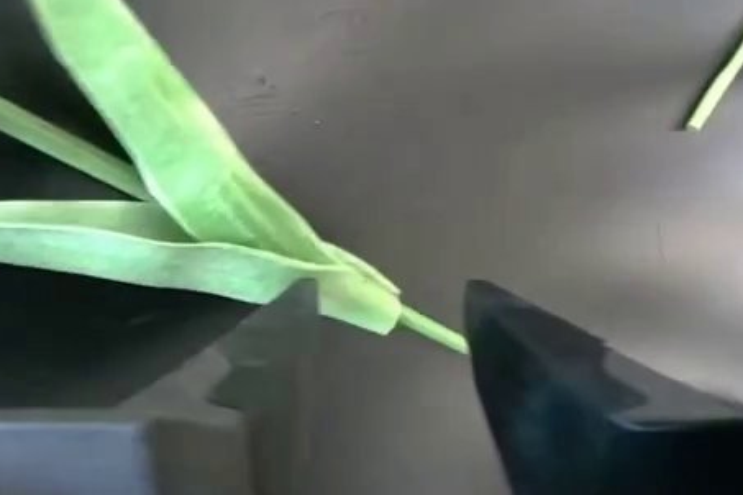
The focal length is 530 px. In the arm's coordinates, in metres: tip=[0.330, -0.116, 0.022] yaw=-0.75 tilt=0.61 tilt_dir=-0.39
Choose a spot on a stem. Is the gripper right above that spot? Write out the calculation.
Stem: at (432, 330)
Where the gripper would land: (371, 290)
Gap right in the picture ≈ 0.030 m
Gap up in the picture ≈ -0.021 m
Picture right, in the arm's axes = (cos(yaw), sin(yaw)) = (cos(-0.75), sin(-0.75)) = (0.732, -0.682)
Picture up, in the arm's axes = (-sin(yaw), cos(yaw)) = (0.682, 0.732)
Move = gap right · picture right + gap up · picture up = 0.030 · (0.732, -0.682) + (-0.021) · (0.682, 0.732) = (0.008, -0.036) m
New position = tip + move = (0.330, -0.116) + (0.008, -0.036) = (0.338, -0.152) m
Distance to move = √(0.008² + (-0.036)²) = 0.037 m
Lined up (within 0.02 m)? 0.037 ≥ 0.02, so no
